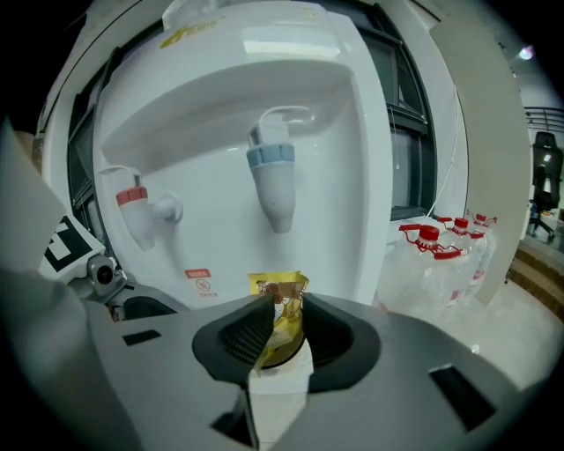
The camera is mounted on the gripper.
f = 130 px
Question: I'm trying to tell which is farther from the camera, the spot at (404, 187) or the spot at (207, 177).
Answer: spot at (404, 187)

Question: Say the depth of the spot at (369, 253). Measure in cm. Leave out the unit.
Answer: 10.8

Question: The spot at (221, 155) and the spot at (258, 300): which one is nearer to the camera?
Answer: spot at (258, 300)

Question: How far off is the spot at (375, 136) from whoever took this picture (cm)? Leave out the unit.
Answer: 8.1

